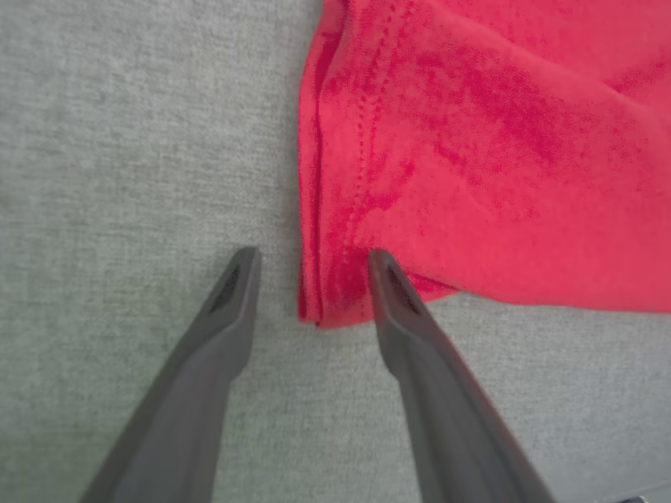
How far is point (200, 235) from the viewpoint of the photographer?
0.104m

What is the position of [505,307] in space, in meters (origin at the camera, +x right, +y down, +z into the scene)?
(0.058, 0.019, 0.134)

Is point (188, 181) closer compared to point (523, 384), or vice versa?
point (188, 181)

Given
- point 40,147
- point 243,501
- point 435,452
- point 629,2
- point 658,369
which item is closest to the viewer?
point 435,452

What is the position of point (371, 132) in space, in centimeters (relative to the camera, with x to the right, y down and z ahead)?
(1.0, -3.3, 10.7)

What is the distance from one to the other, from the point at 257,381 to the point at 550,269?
4.05 inches

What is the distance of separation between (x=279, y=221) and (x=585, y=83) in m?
0.107

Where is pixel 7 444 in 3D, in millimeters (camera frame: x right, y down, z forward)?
(-81, 48, 92)

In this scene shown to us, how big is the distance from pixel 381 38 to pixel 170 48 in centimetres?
5.6

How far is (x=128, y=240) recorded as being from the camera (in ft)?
0.323

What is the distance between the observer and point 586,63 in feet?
0.434

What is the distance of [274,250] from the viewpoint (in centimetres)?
10.9

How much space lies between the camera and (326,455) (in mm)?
118

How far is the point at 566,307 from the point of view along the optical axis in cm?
14.2

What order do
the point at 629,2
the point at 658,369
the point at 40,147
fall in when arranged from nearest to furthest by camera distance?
the point at 40,147
the point at 629,2
the point at 658,369

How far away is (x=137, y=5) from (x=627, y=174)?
0.539 feet

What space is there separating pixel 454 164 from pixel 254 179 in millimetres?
60

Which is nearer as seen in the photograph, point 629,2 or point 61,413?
point 61,413

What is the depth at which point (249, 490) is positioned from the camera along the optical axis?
112 millimetres

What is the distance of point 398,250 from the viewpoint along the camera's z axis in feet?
0.367

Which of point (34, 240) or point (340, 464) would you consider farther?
point (340, 464)

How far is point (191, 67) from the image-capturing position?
99mm

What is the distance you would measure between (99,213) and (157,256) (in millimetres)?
18
